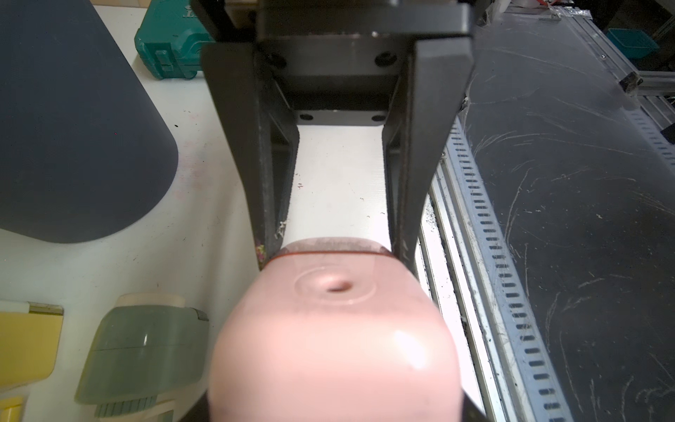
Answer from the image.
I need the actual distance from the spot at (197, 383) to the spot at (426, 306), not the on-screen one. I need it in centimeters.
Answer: I'd say 25.6 centimeters.
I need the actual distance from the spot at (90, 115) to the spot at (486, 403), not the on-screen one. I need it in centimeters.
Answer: I'd say 44.1 centimeters.
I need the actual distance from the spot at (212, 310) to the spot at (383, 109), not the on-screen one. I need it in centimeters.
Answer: I'd say 25.2 centimeters.
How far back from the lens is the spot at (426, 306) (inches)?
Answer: That's 2.4 inches.
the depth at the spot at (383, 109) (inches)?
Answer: Roughly 4.6 inches from the viewpoint.
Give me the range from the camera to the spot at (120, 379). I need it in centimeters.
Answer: 15.6 centimeters or so.
